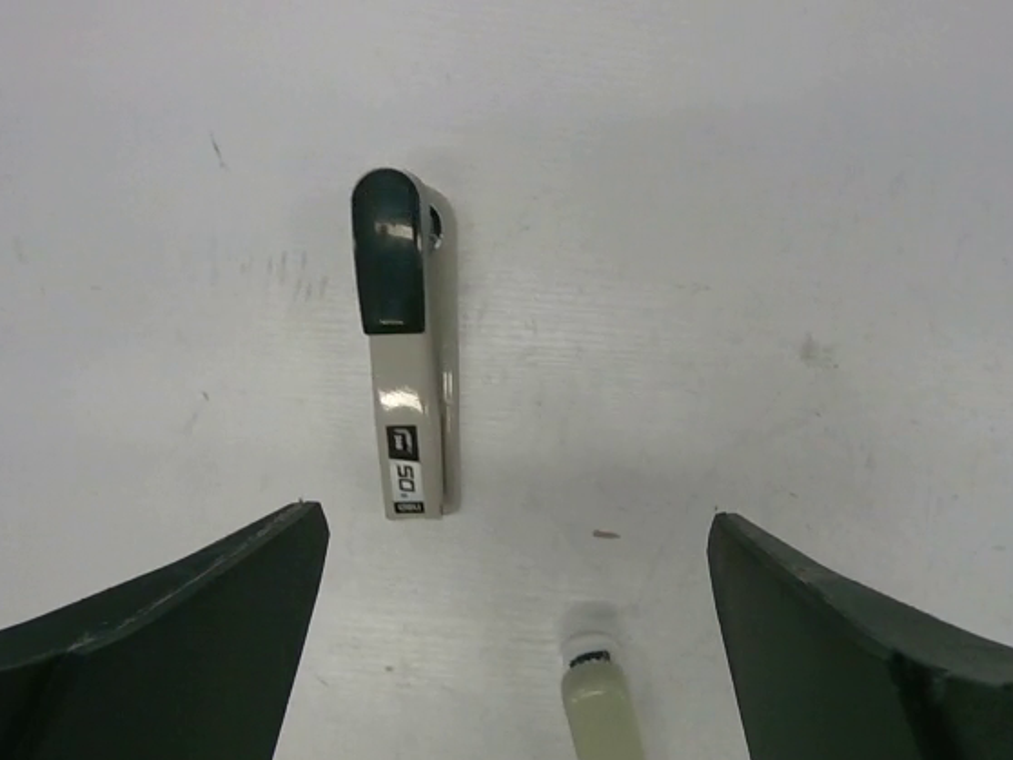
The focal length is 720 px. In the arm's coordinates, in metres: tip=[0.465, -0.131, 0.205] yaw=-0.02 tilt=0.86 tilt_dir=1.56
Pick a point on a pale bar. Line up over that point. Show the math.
Pale bar: at (614, 753)
Going straight down, the gripper lands at: (536, 470)
Offset right in the image ≈ 0.034 m
Offset up in the image ≈ -0.117 m
Image right, in the arm's axes = (cos(yaw), sin(yaw)) = (cos(-0.02), sin(-0.02)) = (1.000, -0.020)
Image up, in the arm's axes = (-sin(yaw), cos(yaw)) = (0.020, 1.000)
Move = offset right × image right + offset up × image up = 0.034 × (1.000, -0.020) + (-0.117) × (0.020, 1.000) = (0.032, -0.118) m
Target = tip + move = (0.465, -0.131) + (0.032, -0.118) = (0.497, -0.249) m
Distance to move = √(0.032² + (-0.118)²) = 0.122 m
Lined up before moving (within 0.02 m)? 0.122 ≥ 0.02, so no
